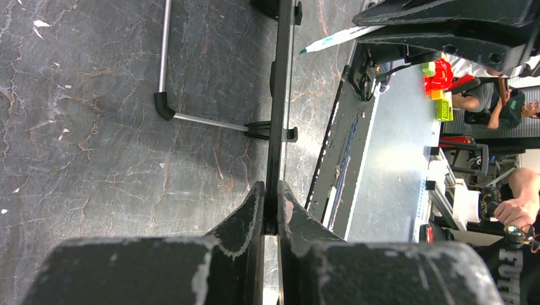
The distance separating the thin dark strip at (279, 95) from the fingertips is 5 cm.
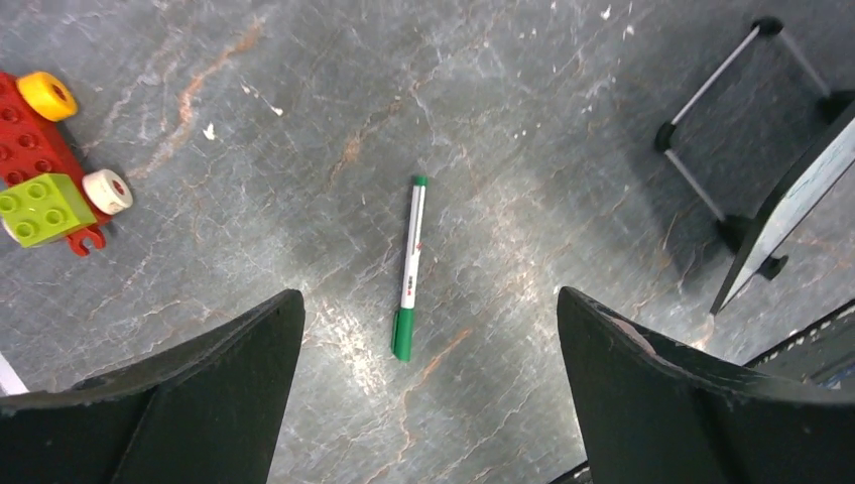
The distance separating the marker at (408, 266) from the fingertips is 18 cm.
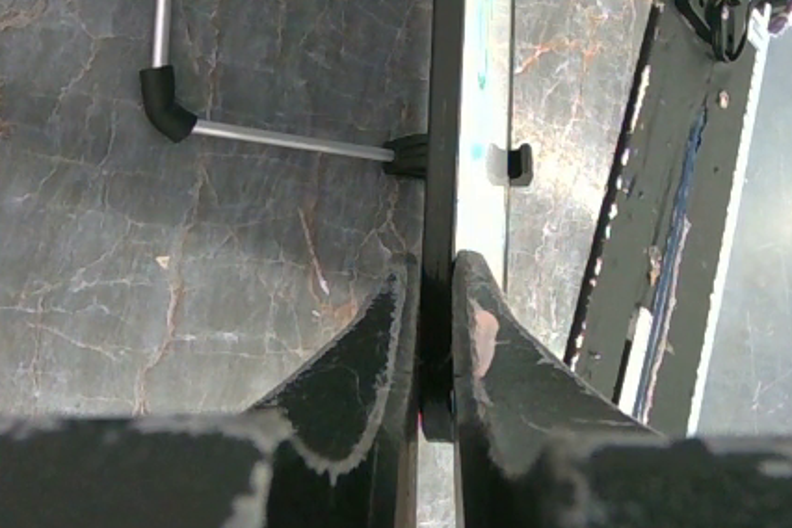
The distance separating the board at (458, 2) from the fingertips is 5 cm.
